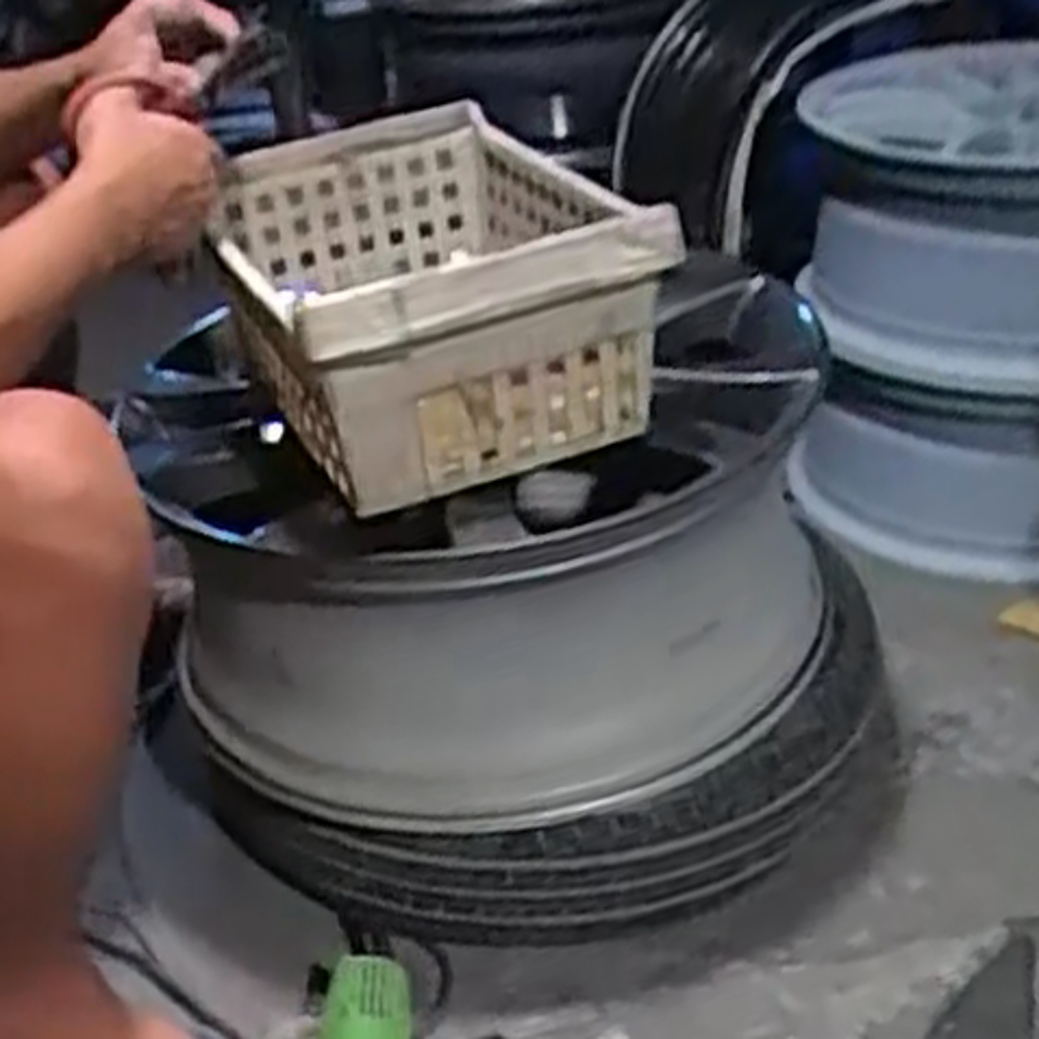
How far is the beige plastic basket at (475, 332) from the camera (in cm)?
103.9
